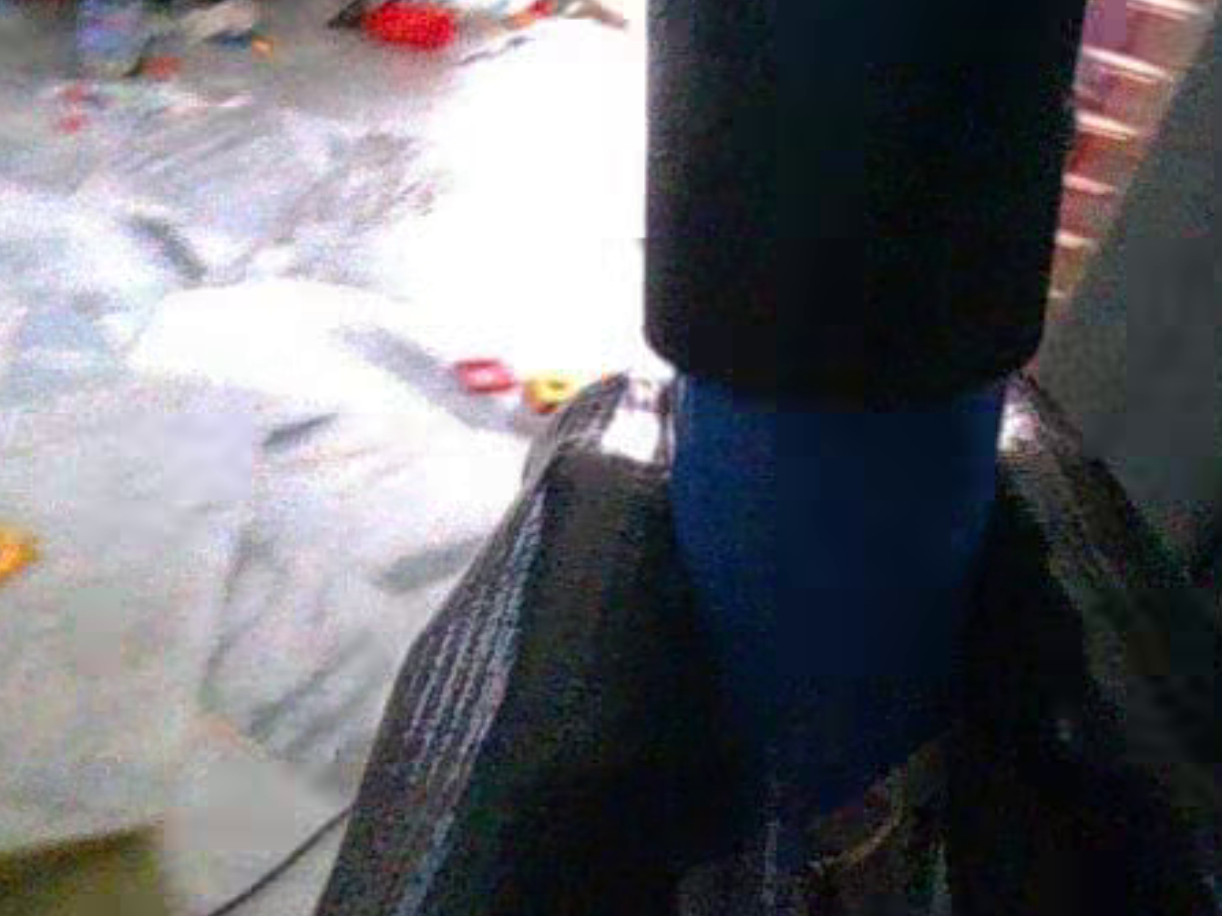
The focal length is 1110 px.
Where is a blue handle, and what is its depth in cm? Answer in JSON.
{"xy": [832, 561], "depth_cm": 6.2}
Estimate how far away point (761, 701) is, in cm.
6.6
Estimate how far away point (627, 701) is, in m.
0.057
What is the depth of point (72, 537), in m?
1.015
